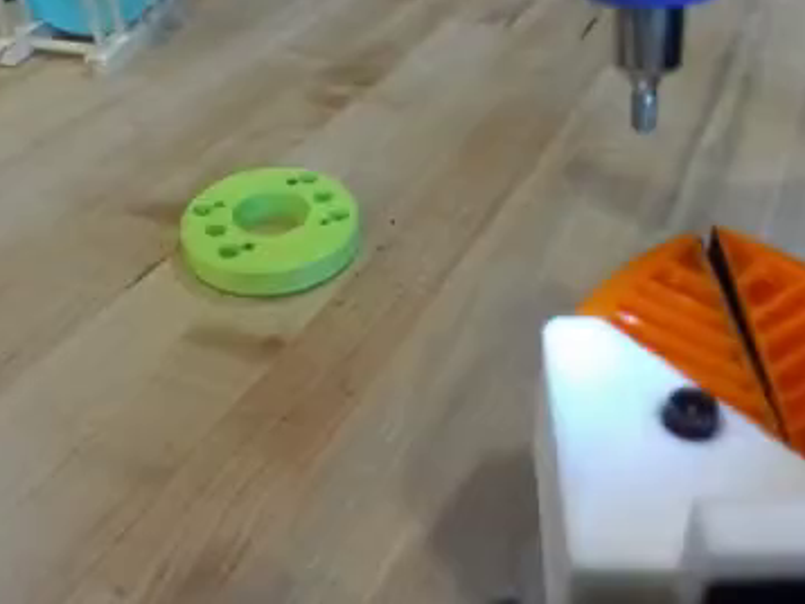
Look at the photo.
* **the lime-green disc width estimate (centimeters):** 9
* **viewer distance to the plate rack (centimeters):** 57
